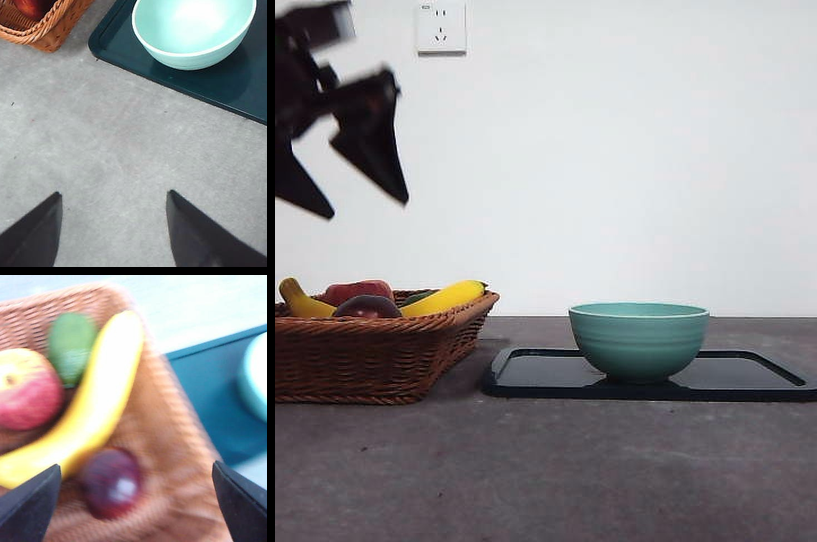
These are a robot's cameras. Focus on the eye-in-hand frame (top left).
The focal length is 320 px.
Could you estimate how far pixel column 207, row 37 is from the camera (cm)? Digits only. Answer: 36.9
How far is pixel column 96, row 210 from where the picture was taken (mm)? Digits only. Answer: 320
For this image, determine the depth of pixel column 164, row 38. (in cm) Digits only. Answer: 37.1
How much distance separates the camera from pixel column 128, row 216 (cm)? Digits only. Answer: 31.1
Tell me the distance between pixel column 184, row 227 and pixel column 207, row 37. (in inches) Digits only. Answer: 12.2
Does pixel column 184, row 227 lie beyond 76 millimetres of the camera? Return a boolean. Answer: True
